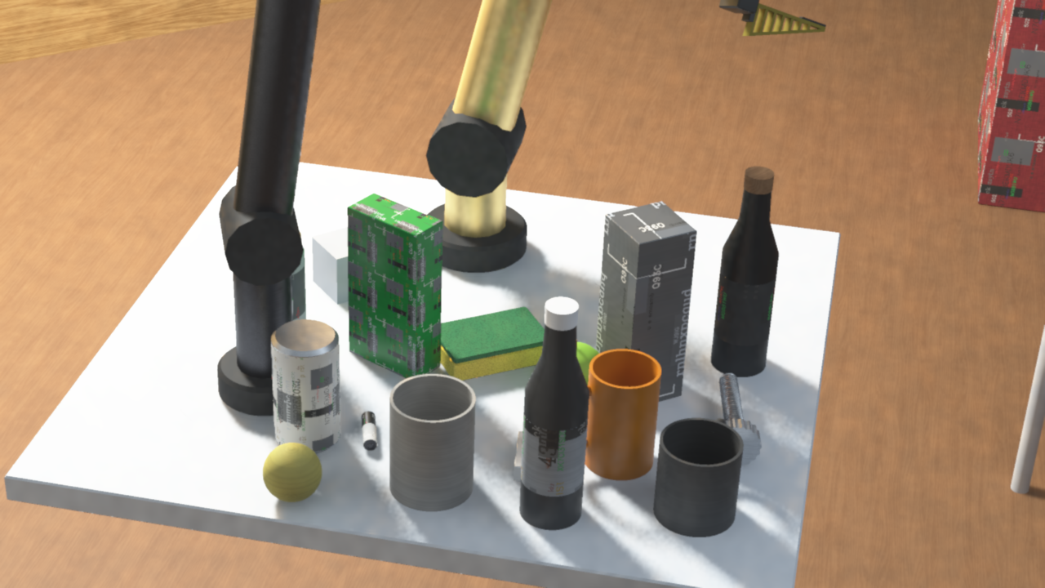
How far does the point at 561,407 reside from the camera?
171.4 centimetres

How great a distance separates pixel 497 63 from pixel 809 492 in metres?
1.132

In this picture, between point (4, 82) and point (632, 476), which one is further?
point (4, 82)

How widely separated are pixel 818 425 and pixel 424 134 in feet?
4.055

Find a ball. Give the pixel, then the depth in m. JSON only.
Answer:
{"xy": [292, 472], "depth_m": 1.773}

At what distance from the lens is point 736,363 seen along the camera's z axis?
2.014 metres

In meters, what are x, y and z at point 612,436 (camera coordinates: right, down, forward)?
(0.088, 0.138, 1.831)

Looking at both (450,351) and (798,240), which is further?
(798,240)

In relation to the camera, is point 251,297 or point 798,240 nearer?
point 251,297

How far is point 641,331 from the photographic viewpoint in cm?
191.5

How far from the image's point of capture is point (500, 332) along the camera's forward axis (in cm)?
202.6

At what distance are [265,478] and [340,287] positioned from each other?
0.374m

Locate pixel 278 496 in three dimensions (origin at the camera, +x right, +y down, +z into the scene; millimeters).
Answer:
(-231, 191, 1785)

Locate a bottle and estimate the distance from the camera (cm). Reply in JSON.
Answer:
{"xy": [747, 282], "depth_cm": 196.2}

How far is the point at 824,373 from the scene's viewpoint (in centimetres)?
322.5

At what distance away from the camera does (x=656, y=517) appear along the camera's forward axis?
180.5 centimetres

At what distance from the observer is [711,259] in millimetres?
2239

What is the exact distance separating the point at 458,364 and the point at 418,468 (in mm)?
226

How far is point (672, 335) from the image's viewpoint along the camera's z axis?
193.8 centimetres
